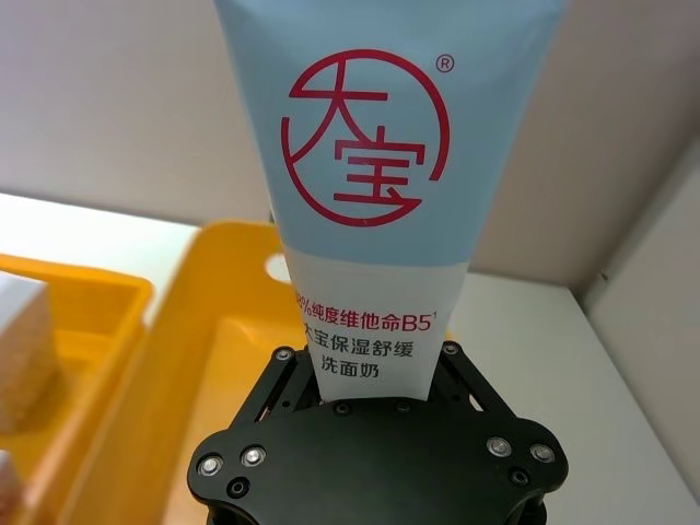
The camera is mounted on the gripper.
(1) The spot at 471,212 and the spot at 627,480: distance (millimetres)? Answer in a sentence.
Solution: The distance from the spot at 471,212 to the spot at 627,480 is 374 millimetres.
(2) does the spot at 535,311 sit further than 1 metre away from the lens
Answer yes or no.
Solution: No.
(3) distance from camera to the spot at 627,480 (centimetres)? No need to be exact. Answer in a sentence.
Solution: Measured from the camera, the spot at 627,480 is 35 centimetres away.
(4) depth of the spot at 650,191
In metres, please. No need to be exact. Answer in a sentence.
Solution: The z-distance from the camera to the spot at 650,191 is 0.44 metres.
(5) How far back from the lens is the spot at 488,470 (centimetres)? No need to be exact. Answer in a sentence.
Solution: The spot at 488,470 is at a depth of 10 centimetres.
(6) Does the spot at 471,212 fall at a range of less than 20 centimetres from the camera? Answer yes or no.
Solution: Yes.
